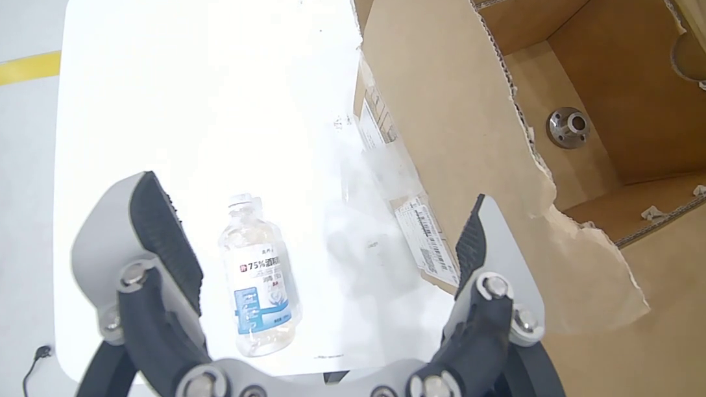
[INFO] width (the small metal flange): 5.9cm
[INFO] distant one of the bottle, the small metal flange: the small metal flange
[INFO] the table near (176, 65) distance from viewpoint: 44.6cm
